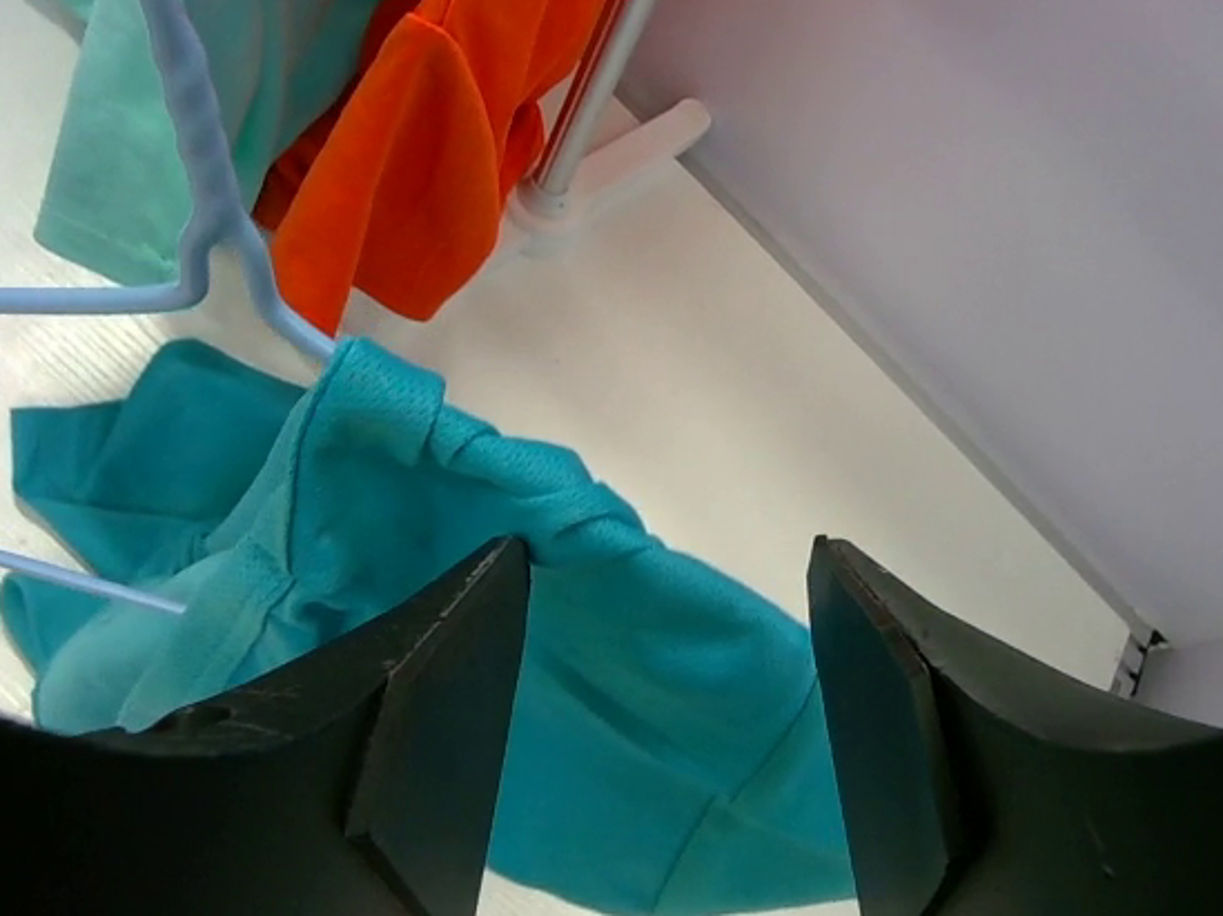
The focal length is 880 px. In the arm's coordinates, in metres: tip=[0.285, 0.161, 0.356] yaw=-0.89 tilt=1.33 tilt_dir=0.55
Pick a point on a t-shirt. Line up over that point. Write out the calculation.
T-shirt: at (631, 703)
Going straight down, the gripper lands at: (644, 567)
Error right in the image ≈ 0.012 m
Error up in the image ≈ -0.019 m
Image right, in the arm's axes = (cos(yaw), sin(yaw)) = (cos(-0.89), sin(-0.89)) = (0.629, -0.777)
Image up, in the arm's axes = (-sin(yaw), cos(yaw)) = (0.777, 0.629)
Move = error right × image right + error up × image up = 0.012 × (0.629, -0.777) + (-0.019) × (0.777, 0.629) = (-0.007, -0.021) m
New position = tip + move = (0.285, 0.161) + (-0.007, -0.021) = (0.278, 0.140) m
Distance to move = √((-0.007)² + (-0.021)²) = 0.022 m
Already lined up (within 0.02 m)? 0.022 ≥ 0.02, so no
